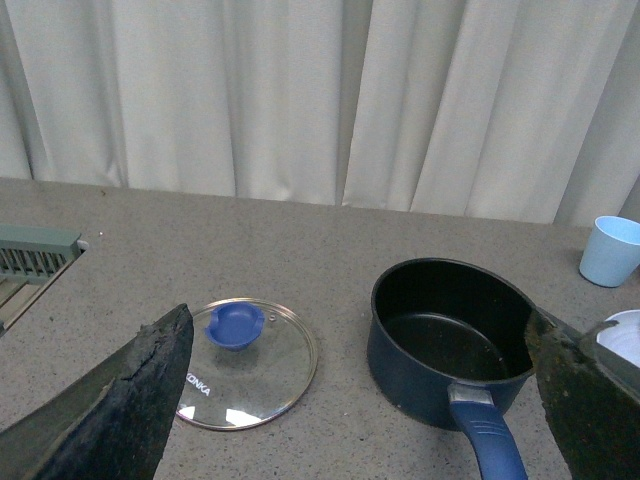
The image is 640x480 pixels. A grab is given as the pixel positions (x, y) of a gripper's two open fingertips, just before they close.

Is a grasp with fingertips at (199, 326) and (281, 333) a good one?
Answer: Yes

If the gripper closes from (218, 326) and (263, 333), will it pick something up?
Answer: No

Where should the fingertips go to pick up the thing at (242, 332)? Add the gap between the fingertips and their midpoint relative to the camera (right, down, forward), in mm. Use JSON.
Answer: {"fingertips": [[197, 349], [275, 339]], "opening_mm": 80, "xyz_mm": [-85, 101, 414]}

